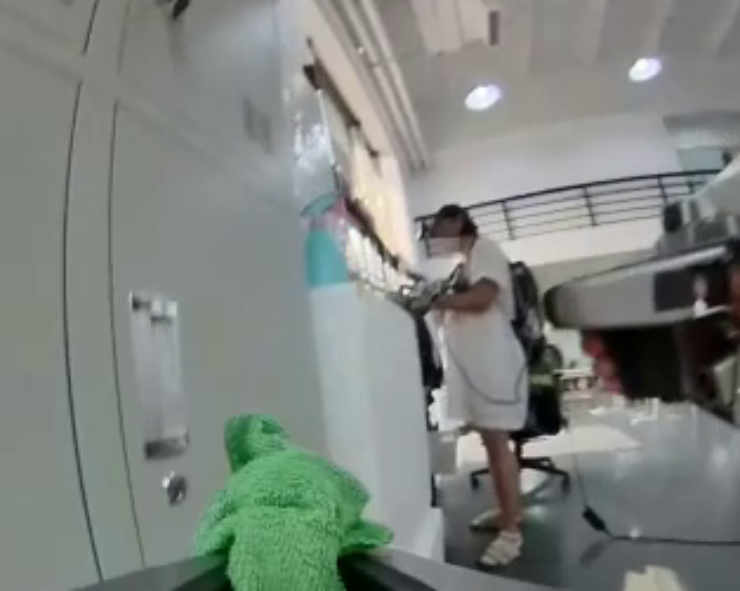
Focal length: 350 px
camera to the surface at (215, 556) distance pls around 3.0 inches
camera to the surface at (566, 540) distance pls around 57.3 inches
camera to the person at (479, 354) distance pls around 66.1 inches
camera to the surface at (331, 55) distance pls around 165.0 inches
camera to the surface at (510, 78) distance pls around 216.7 inches
camera to the surface at (34, 380) distance pls around 4.9 inches
